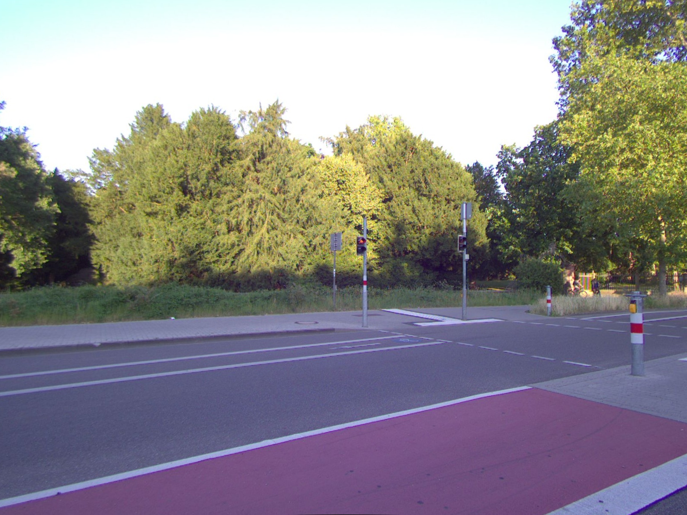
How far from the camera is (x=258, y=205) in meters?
34.4

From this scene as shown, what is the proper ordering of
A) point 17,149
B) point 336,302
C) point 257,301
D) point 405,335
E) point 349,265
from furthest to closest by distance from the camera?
point 17,149
point 349,265
point 336,302
point 257,301
point 405,335

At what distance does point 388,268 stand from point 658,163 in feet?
68.1

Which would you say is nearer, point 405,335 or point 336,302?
point 405,335

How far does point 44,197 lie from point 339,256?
25.6 m

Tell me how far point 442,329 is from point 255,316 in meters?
6.51

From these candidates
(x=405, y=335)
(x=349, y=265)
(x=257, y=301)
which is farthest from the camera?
(x=349, y=265)

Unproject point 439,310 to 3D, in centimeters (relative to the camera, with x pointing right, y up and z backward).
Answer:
(410, -220, -1807)

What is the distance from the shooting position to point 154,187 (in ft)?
106

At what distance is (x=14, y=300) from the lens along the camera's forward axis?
13.6 m

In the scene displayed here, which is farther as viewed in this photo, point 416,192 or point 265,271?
point 416,192

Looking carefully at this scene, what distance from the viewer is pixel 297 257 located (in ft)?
110

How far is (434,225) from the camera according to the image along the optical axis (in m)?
37.1

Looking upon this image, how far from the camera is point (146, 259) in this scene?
33.0 meters

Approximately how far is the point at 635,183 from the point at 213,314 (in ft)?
75.1

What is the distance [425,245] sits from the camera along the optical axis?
122ft

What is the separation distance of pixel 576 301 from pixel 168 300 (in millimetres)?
17501

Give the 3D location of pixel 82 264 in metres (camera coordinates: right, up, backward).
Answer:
(-40.49, -1.06, -66.00)

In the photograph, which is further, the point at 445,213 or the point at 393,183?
the point at 393,183

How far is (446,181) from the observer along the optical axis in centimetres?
4210

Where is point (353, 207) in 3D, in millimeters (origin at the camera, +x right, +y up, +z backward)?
(932, 4315, -38234)

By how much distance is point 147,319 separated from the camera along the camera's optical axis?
1381 cm

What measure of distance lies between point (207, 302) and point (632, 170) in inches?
943
